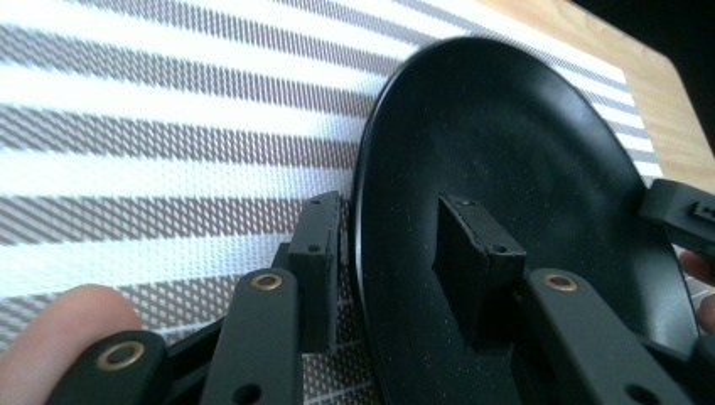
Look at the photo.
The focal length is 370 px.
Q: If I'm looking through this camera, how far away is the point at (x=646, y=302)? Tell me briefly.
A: Approximately 19.1 centimetres.
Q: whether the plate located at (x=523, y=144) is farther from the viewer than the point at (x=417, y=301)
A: yes
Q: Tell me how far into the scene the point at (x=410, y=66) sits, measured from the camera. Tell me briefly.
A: Close to 11.7 centimetres.
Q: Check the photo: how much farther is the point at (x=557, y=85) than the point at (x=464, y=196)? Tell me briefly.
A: 3.4 centimetres behind.
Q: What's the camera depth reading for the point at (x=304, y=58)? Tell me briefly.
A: Estimated at 13.9 centimetres.
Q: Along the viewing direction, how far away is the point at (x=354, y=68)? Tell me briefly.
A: 15.2 centimetres or so.
